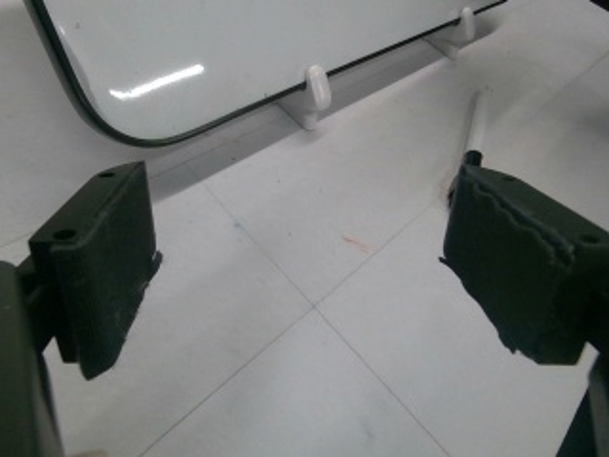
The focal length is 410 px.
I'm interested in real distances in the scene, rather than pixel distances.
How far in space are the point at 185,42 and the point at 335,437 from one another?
161mm

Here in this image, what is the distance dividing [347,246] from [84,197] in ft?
0.441

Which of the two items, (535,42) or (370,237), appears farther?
(535,42)

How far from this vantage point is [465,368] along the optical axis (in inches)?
7.17

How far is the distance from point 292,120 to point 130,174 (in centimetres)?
15.5

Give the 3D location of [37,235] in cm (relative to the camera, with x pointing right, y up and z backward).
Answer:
(-4.8, -0.1, -6.9)

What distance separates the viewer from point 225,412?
141 millimetres

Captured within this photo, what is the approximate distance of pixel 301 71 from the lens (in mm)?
210

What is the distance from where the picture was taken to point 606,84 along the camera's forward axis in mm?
398

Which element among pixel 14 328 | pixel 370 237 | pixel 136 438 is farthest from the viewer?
pixel 370 237

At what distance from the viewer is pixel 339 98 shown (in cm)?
26.2

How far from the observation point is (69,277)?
0.225 feet

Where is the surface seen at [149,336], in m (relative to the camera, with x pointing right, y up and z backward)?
(-0.057, -0.039, -0.147)

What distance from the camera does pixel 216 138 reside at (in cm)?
21.1

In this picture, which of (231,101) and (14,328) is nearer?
(14,328)

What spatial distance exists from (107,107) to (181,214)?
54 millimetres

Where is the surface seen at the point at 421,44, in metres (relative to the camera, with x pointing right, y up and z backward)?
(0.092, 0.146, -0.333)

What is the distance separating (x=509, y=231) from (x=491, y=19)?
0.397 m

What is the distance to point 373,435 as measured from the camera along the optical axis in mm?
153

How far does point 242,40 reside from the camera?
0.182 meters

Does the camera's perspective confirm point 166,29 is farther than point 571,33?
No

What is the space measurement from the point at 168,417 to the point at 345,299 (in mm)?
86

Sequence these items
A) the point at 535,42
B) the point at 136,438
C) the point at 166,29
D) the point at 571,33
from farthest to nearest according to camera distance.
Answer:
the point at 571,33, the point at 535,42, the point at 166,29, the point at 136,438
